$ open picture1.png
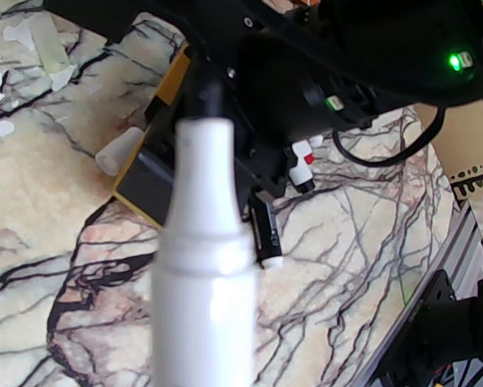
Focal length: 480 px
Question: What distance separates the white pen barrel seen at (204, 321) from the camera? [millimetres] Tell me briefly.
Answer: It's 57 mm away.

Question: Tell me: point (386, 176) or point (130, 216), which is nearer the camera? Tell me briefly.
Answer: Closer: point (130, 216)

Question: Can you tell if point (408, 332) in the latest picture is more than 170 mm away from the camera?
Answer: Yes.

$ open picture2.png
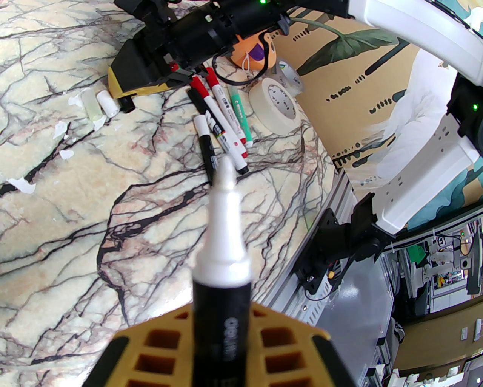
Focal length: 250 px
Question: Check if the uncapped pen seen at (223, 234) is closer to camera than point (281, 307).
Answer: Yes.

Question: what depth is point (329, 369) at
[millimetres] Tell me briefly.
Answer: I'd estimate 44 mm.

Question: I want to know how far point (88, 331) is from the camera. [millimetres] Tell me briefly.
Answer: Depth: 170 mm.

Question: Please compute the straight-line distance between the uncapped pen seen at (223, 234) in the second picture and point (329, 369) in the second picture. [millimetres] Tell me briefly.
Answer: It comes to 45 mm.

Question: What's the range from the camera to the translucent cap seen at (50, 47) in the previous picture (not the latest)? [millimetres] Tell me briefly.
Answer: 261 mm.

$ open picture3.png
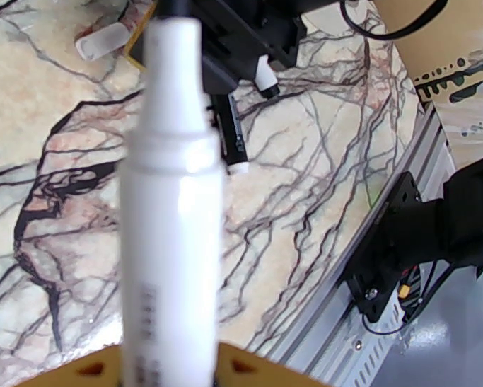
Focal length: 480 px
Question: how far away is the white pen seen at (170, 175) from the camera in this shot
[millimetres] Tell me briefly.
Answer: Depth: 57 mm.

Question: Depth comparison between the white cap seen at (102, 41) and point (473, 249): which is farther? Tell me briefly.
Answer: Point (473, 249) is farther.

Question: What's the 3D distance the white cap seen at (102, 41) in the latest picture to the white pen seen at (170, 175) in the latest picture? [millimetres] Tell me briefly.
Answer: approx 247 mm

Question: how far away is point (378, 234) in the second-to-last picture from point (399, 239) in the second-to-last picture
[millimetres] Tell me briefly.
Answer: I get 439 mm.

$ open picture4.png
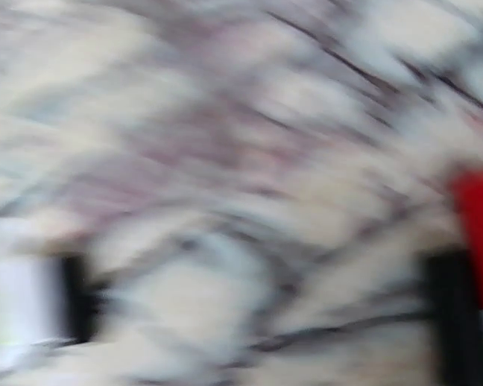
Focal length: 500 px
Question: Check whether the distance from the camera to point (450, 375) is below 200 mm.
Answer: Yes.

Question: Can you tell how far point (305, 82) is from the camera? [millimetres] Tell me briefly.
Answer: Close to 164 mm.

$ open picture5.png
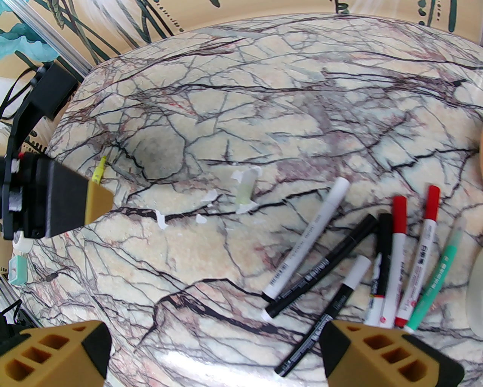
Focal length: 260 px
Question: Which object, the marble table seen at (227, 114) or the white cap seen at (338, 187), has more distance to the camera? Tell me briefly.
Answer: The marble table.

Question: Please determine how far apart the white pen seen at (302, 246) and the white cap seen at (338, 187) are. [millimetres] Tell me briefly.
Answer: Around 70 mm.

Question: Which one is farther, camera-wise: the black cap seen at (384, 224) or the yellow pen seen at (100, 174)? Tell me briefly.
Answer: I think the yellow pen.

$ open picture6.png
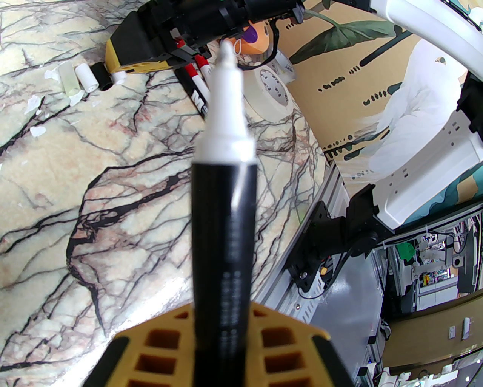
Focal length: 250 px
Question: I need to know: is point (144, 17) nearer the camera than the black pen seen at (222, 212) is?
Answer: No.

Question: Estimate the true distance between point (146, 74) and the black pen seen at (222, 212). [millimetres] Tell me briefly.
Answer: Roughly 284 mm.

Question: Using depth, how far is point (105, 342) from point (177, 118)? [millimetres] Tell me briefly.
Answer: My estimate is 250 mm.

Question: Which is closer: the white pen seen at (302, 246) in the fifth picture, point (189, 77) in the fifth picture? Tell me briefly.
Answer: The white pen seen at (302, 246) in the fifth picture sits closer.

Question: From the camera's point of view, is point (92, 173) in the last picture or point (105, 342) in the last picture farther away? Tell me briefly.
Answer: Point (92, 173) in the last picture, it's more distant.

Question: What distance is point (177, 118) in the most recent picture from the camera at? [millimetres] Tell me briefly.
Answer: Somewhere near 291 mm.

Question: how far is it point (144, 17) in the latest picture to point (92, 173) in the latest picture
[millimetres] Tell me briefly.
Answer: It comes to 152 mm.

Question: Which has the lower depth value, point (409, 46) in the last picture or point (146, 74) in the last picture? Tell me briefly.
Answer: Point (146, 74) in the last picture is closer.

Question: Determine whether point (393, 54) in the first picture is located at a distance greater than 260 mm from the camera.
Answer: No.

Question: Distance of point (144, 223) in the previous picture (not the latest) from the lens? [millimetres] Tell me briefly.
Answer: It's 330 mm away.

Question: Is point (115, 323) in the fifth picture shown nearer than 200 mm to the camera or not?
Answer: No.

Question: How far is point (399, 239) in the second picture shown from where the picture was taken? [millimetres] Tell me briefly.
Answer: Around 613 mm.

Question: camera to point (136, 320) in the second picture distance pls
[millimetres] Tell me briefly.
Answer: Looks like 204 mm.

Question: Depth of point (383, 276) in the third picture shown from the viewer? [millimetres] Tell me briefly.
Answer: 440 mm.

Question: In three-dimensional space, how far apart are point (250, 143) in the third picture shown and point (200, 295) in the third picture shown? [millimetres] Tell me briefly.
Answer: Around 296 mm.

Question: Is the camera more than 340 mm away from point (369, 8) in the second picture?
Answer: No.

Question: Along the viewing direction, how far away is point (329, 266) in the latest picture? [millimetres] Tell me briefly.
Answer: About 443 mm.

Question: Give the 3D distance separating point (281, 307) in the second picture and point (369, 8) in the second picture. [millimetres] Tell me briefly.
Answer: Around 379 mm.

